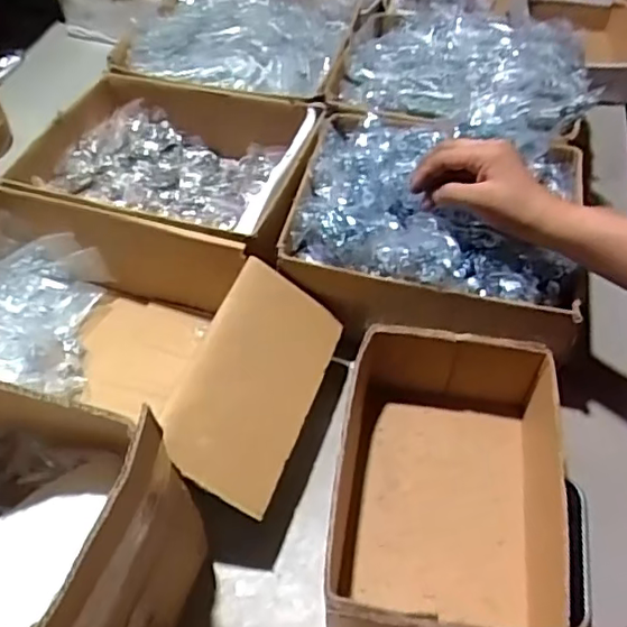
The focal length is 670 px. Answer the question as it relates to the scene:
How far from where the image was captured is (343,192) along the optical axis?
694mm

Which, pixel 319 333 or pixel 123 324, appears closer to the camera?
pixel 319 333

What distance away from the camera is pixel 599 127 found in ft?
3.390

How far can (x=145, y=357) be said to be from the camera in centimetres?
73.8

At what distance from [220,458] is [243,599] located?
130 millimetres

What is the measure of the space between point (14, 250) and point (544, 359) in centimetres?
57.5

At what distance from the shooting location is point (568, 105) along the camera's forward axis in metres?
0.792

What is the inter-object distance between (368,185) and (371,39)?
0.337 metres

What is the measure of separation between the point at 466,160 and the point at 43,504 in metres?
0.459

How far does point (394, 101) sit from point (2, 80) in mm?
678

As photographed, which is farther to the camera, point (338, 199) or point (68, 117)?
point (68, 117)

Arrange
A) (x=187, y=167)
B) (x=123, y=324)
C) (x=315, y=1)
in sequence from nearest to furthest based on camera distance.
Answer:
(x=123, y=324) → (x=187, y=167) → (x=315, y=1)

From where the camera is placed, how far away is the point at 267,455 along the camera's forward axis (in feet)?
1.871

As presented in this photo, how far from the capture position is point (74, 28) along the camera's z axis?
116.8 cm

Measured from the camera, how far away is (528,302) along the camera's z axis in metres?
0.633

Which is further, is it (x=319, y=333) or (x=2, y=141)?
(x=2, y=141)

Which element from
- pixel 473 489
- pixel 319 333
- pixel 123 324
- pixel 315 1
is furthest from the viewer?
pixel 315 1

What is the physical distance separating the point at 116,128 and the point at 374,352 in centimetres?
49.5

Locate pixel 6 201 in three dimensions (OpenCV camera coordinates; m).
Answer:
(-0.335, -0.122, 0.723)

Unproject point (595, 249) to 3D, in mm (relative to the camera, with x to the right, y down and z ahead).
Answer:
(257, -58, 610)

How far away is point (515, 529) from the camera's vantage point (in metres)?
0.571

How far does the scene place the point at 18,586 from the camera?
0.446m

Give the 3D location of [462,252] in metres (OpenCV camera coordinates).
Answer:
(0.150, -0.061, 0.670)
